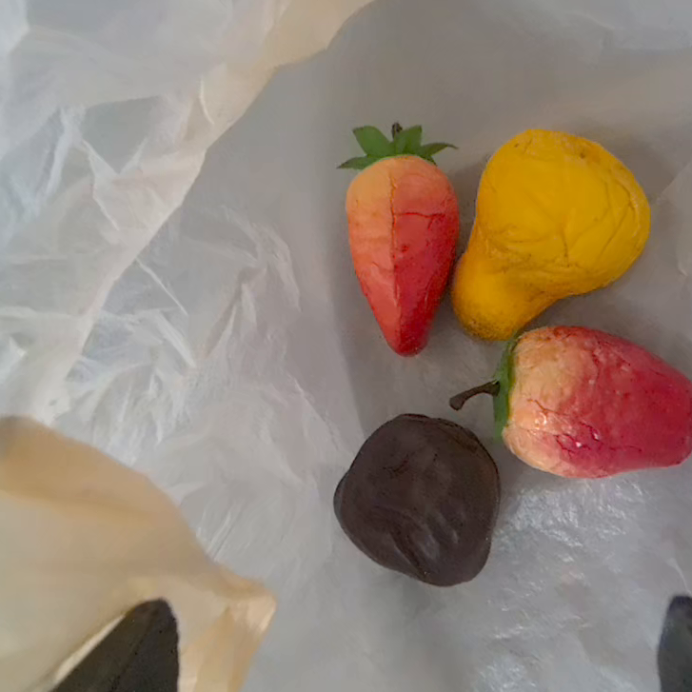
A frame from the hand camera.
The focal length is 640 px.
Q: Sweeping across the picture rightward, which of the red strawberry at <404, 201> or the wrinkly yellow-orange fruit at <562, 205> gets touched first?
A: the red strawberry
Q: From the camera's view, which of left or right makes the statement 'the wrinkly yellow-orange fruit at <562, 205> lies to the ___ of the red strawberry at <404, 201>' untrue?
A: left
